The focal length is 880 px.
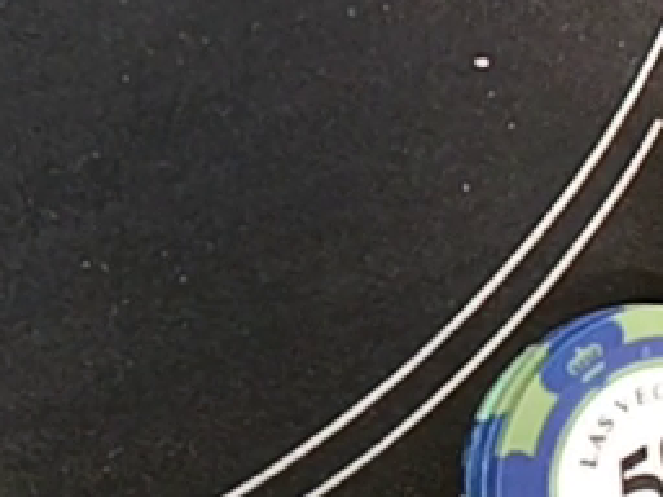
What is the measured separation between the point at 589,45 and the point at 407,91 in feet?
0.086

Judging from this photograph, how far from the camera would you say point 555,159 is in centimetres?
11.0

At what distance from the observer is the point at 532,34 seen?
11.2 centimetres

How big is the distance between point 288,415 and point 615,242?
0.046 m

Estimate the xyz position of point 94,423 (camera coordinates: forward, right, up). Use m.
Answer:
(0.101, -0.028, -0.021)

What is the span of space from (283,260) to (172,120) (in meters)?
0.022

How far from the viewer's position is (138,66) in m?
0.108

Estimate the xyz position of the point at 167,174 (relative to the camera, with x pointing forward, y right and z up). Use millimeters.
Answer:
(106, -20, 9)

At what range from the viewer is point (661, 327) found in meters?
0.098

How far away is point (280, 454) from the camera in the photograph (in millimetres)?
102

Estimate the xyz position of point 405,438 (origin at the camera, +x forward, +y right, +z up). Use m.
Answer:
(0.104, 0.009, -0.023)

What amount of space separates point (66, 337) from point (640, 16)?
0.087 meters

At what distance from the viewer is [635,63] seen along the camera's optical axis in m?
0.113

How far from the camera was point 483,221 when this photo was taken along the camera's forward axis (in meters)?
0.108

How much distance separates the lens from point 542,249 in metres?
0.108

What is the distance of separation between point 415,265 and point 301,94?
0.026 metres

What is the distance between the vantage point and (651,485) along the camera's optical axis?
0.309 ft

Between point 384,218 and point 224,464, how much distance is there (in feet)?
0.116
